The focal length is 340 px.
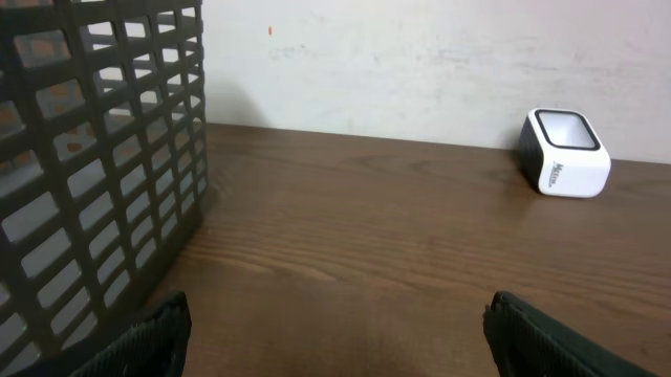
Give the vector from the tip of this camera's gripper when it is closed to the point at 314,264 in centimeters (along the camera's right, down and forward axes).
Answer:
(-2.3, 4.0, 23.9)

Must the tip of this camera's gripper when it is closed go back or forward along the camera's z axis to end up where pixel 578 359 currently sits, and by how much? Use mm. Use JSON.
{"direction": "back", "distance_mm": 35}

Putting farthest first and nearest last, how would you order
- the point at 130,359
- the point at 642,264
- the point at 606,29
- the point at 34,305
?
the point at 606,29
the point at 642,264
the point at 34,305
the point at 130,359

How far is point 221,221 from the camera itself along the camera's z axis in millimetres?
386

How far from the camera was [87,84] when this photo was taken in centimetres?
17.8

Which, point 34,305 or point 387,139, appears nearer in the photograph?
point 34,305

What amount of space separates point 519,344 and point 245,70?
23.68 inches

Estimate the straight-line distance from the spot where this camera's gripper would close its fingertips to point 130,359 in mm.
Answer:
49

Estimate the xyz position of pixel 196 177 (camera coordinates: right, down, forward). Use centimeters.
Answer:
(-14.1, -1.1, 33.8)

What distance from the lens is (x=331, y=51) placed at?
557 millimetres

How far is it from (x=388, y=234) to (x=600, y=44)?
1.465ft

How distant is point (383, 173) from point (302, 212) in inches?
5.95

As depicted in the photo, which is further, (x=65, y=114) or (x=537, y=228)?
(x=537, y=228)

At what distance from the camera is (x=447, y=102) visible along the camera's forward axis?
0.576m

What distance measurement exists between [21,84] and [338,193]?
0.339 meters

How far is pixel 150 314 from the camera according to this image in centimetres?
7.7

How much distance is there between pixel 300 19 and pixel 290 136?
191 mm

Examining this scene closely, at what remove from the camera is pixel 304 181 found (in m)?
0.473

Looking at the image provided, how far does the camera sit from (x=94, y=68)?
0.595 ft

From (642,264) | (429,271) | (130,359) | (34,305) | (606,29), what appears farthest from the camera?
(606,29)

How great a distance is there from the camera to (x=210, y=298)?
0.961 feet

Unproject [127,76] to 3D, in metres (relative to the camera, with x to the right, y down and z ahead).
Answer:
(-0.131, -0.069, 0.209)

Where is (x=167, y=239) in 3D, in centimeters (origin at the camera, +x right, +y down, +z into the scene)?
(-15.3, 4.5, 30.3)

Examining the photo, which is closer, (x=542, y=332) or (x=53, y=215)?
(x=542, y=332)

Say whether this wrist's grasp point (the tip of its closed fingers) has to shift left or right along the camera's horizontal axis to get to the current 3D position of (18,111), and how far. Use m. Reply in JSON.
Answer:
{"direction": "left", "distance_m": 0.133}

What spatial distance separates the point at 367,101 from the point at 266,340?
0.440 m

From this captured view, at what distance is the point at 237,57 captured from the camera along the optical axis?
57.9 centimetres
